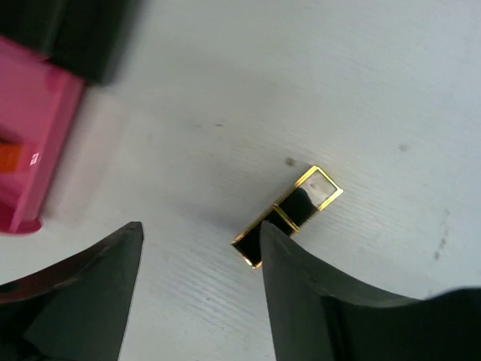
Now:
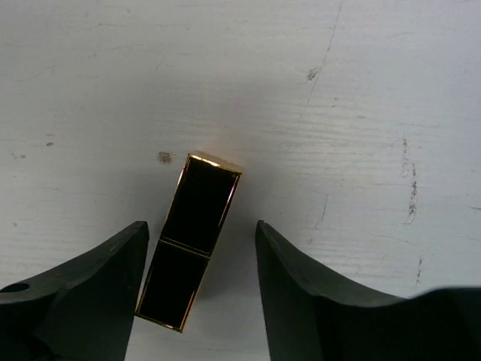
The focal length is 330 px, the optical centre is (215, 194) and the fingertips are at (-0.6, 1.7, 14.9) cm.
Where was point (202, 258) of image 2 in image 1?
[292, 229]
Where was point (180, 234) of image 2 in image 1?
[289, 209]
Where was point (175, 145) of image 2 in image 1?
[299, 157]
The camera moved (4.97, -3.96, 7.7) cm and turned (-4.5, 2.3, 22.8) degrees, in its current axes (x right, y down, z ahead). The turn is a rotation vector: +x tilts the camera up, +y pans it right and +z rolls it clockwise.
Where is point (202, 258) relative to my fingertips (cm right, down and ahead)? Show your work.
Match in image 1: (292, 229)
Lens distortion: small
Corrected for the turn = (292, 229) rotated by (4.5, -2.3, -22.8) degrees = (281, 174)
Parallax in y = 174 − 258 = -84 px
Pixels from centre = 174 − 194 = -20 px
Depth = (focal length × move down − pixels from centre × move ahead) / parallax = (330 × (-3.96) − (-20) × 7.7) / (-84) = (-1306.8 − (-154)) / (-84) = -1152.8 / (-84) = 13.7 cm
Right of the camera = (x − centre x) × depth / focal length = (202 − 215) × 13.7 / 330 = -0.5 cm
Down from the camera = (y − centre y) × depth / focal length = (258 − 194) × 13.7 / 330 = 2.7 cm
Offset = (right, down, depth) − fingertips = (-0.5, 2.7, 13.7) − (-0.6, 1.7, 14.9) = (0.1, 1.0, -1.2) cm
Between the fingers? yes
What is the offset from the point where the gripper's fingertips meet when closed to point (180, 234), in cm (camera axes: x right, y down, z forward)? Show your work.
Match in image 1: (289, 209)
Lens distortion: small
Corrected for the turn = (289, 209) rotated by (4.5, -2.3, -22.8) degrees = (271, 157)
Parallax in x = 271 − 180 = 91 px
Pixels from centre = 271 − 215 = 56 px
Depth = (focal length × move right − pixels from centre × move ahead) / parallax = (330 × 4.97 − 56 × 7.7) / 91 = (1640.1 − 431.2) / 91 = 1208.9 / 91 = 13.3 cm
Right of the camera = (x − centre x) × depth / focal length = (180 − 215) × 13.3 / 330 = -1.4 cm
Down from the camera = (y − centre y) × depth / focal length = (234 − 194) × 13.3 / 330 = 1.6 cm
Offset = (right, down, depth) − fingertips = (-1.4, 1.6, 13.3) − (-0.6, 1.7, 14.9) = (-0.8, -0.1, -1.6) cm
Between the fingers? maybe
